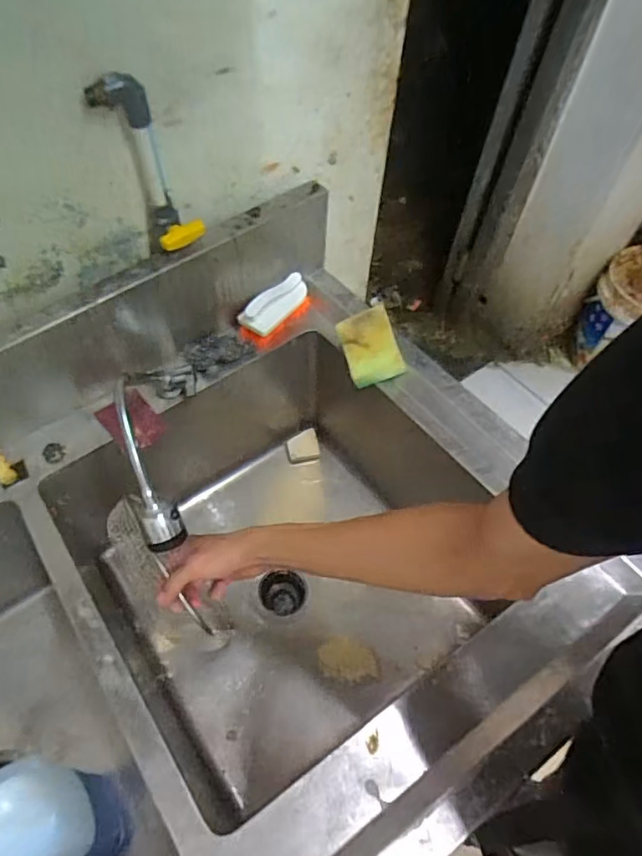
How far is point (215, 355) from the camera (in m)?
0.874
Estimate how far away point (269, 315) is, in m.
0.871
